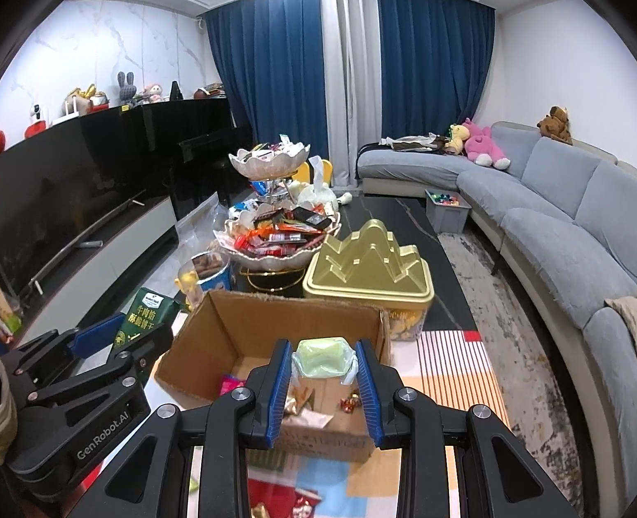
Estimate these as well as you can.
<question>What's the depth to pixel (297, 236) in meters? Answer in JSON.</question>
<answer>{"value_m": 0.50}</answer>
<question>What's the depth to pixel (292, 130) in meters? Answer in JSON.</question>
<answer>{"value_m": 2.28}</answer>
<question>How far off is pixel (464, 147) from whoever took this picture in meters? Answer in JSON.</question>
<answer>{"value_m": 1.96}</answer>
